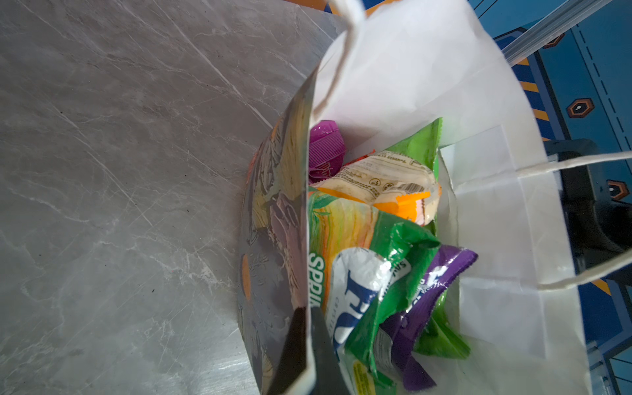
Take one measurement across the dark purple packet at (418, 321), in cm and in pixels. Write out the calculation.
Real size ≈ 8.7 cm
Edges: (401, 376), (443, 245)
Size in the image = √((443 - 401)² + (376 - 245)²) = 138 px
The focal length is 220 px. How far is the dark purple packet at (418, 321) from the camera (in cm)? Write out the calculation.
Distance = focal length × real size / size in the image = 220 × 8.7 / 138 = 13.9 cm
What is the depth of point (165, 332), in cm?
27.0
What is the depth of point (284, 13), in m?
0.442
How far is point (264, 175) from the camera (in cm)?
13.6
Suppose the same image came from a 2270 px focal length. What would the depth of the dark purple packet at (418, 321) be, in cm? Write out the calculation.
Distance = focal length × real size / size in the image = 2270 × 8.7 / 138 = 143.1 cm
